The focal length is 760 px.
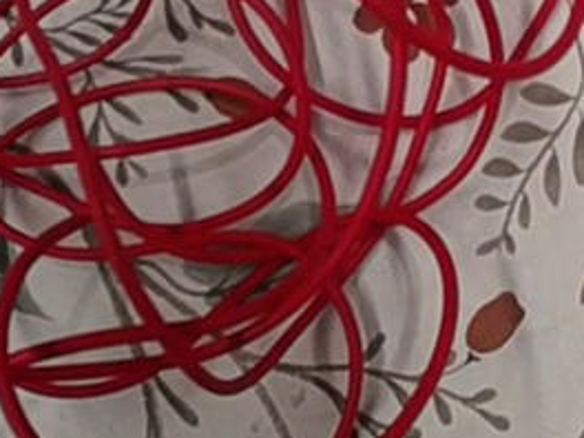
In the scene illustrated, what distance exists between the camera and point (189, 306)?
0.106m

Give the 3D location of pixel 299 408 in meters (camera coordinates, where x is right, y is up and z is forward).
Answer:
(0.001, -0.026, 0.103)

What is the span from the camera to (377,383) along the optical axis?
103 mm

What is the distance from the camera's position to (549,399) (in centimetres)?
10.1

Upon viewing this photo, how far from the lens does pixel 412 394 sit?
9.7 cm

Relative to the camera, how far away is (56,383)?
102 millimetres

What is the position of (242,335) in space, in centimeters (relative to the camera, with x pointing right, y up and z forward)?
(-0.6, -1.5, 9.8)

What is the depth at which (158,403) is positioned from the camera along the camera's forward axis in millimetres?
105

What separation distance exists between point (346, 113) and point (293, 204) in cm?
1.5

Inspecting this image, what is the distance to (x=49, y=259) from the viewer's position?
0.357 ft

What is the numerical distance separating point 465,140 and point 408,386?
0.036m

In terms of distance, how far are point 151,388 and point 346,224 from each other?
0.036m

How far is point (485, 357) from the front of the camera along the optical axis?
0.337 feet

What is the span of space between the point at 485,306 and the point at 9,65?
0.082 metres

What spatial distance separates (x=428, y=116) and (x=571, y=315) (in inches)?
1.37

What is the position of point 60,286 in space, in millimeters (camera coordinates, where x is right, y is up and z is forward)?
(-34, -10, 108)

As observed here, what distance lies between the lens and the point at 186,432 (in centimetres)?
10.4
